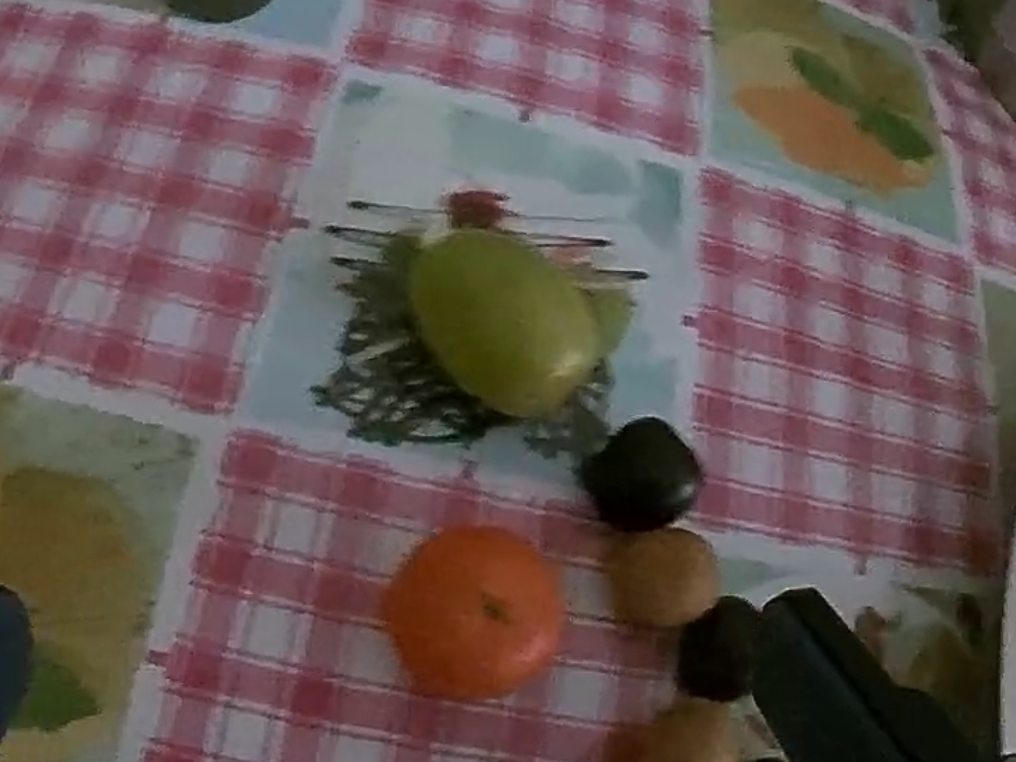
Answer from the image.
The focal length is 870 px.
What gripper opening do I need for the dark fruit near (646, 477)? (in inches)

1.1 inches

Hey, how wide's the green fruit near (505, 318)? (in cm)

5.0 centimetres

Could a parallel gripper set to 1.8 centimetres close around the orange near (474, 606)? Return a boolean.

false

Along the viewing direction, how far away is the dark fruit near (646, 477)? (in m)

0.202 metres

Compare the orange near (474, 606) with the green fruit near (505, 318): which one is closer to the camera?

the orange

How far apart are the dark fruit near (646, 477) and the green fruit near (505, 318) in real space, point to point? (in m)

0.053 metres

